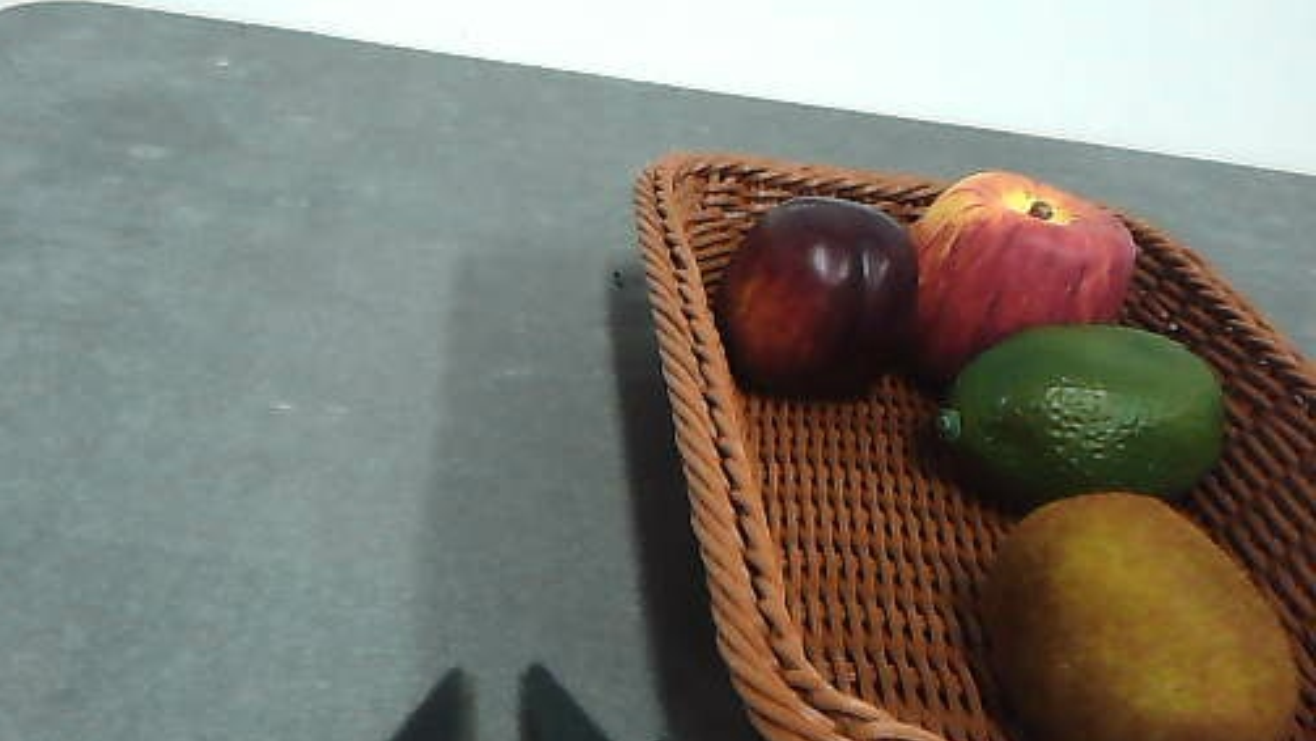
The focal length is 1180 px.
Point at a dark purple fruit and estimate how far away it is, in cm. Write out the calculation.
Pixel: (820, 294)
Edges: (817, 197), (817, 396)
Span in pixels = 396 − 197 = 199 px
Real span ≈ 6.4 cm
Depth = focal length × real span ÷ span in pixels = 1180 × 6.4 ÷ 199 = 37.9 cm
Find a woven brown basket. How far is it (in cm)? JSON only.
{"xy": [767, 655], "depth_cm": 21.3}
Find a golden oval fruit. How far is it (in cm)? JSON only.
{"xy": [1139, 632], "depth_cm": 25.1}
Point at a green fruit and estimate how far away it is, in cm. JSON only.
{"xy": [1087, 409], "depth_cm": 32.8}
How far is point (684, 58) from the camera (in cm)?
70.2
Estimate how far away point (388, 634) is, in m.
0.29
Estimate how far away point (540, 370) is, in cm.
40.5
